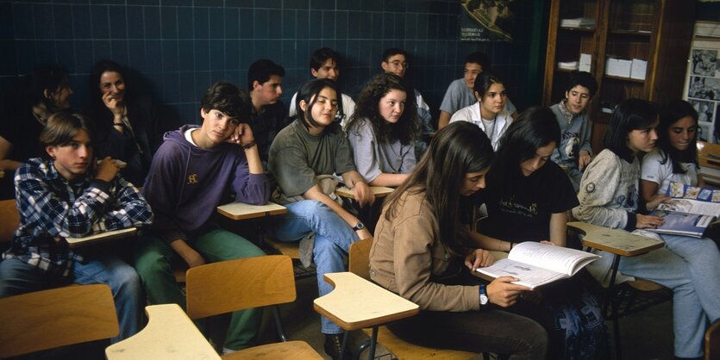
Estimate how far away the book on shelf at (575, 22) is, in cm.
592.6
